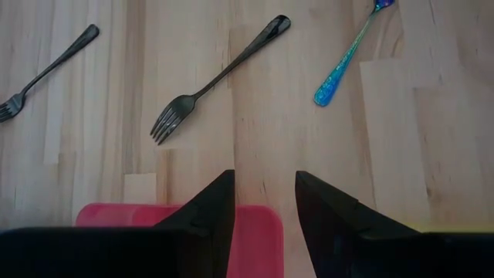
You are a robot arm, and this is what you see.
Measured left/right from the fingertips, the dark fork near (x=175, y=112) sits ninety-three millimetres to the left.
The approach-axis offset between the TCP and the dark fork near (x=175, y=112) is one hundred seventy-eight millimetres.
